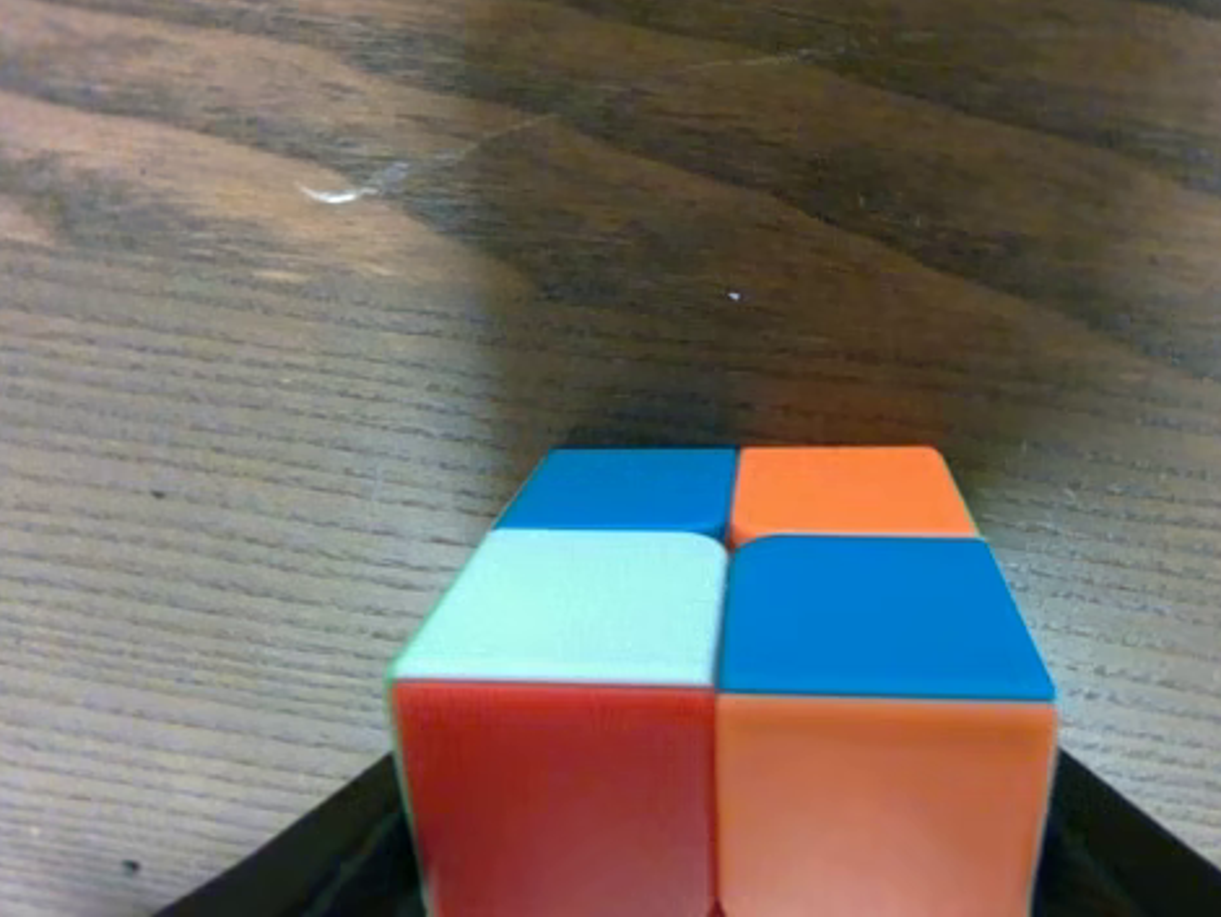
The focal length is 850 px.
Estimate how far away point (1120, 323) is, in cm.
9.8
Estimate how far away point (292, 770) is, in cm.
13.0
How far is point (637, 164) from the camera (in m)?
0.096
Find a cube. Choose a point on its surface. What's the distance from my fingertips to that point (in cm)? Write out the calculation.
Where the fingertips would meet: at (712, 750), depth ≈ 9.5 cm
Cube: at (723, 726), depth ≈ 6.3 cm
Forward = object depth - fingertip depth = 6.3 - 9.5 = -3.2 cm
Right of the fingertips ≈ 0.1 cm
Down from the fingertips ≈ -1.3 cm
Total distance = √(forward² + right² + down²) = √((-3.2)² + 0.1² + (-1.3)²) = 3.5 cm
